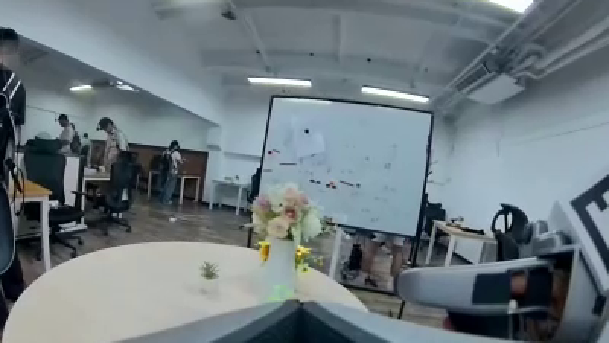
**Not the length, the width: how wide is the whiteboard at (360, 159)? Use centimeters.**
113.9 cm

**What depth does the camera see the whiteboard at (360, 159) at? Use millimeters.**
1511 mm

